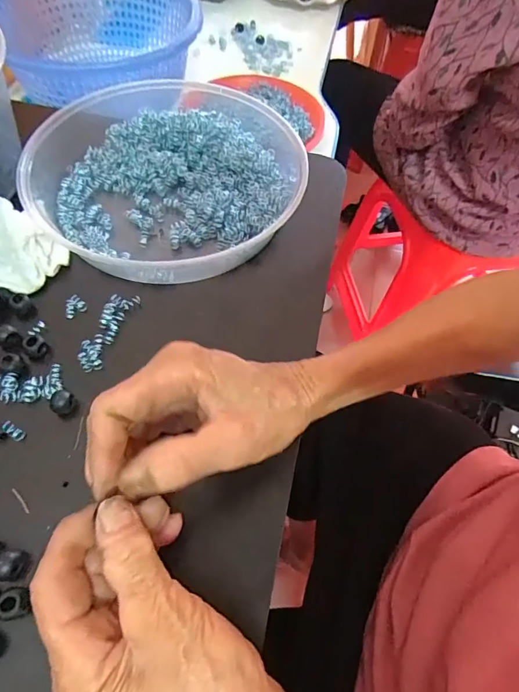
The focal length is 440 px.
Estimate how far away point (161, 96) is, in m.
0.35
